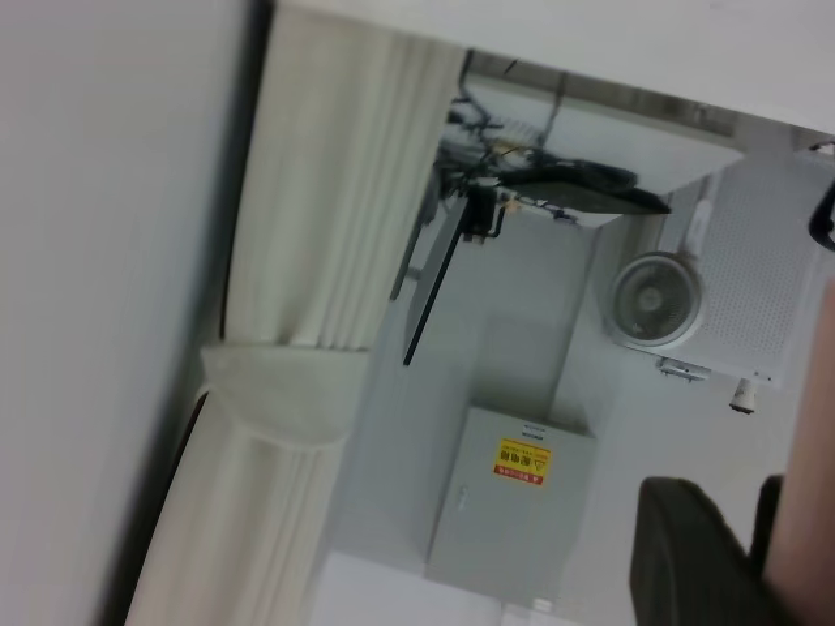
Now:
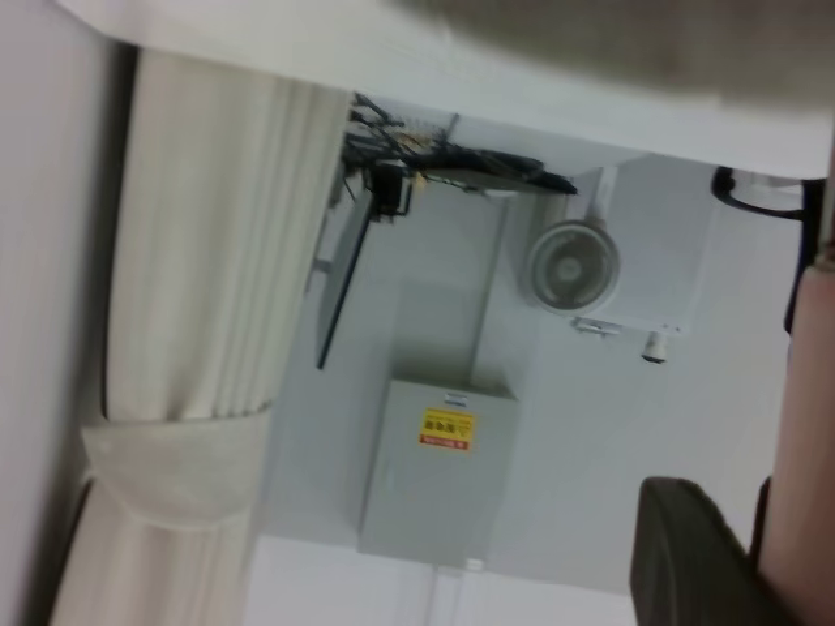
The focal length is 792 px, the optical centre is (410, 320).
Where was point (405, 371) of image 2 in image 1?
[483, 400]
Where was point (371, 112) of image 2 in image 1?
[471, 112]
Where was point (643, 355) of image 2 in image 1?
[731, 404]
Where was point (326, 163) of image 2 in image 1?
[436, 130]
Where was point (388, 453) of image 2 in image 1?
[461, 480]
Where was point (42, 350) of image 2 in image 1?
[178, 263]
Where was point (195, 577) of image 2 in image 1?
[290, 494]
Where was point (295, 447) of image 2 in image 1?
[370, 468]
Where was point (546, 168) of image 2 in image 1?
[639, 184]
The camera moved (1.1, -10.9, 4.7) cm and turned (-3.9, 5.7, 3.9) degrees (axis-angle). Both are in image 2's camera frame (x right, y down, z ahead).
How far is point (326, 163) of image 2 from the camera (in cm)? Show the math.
In image 1: (436, 130)
Lens distortion: small
Corrected for the turn = (436, 130) rotated by (3.9, -5.7, -3.9) degrees = (342, 73)
Shift in y = 73 - 163 = -90 px
Pixels from centre = 73 - 320 = -247 px
Depth = (focal length * move down - pixels from centre * move ahead) / shift = (792 * (-10.9) - (-247) * 4.7) / (-90) = (-8632.8 - (-1160.9)) / (-90) = -7471.9 / (-90) = 83.0 cm
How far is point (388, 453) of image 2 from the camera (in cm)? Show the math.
In image 1: (461, 480)
Lens distortion: small
Corrected for the turn = (461, 480) rotated by (3.9, -5.7, -3.9) degrees = (391, 423)
Shift in y = 423 - 453 = -30 px
Pixels from centre = 423 - 320 = 103 px
Depth = (focal length * move down - pixels from centre * move ahead) / shift = (792 * (-10.9) - 103 * 4.7) / (-30) = (-8632.8 - 484.1) / (-30) = -9116.9 / (-30) = 303.9 cm
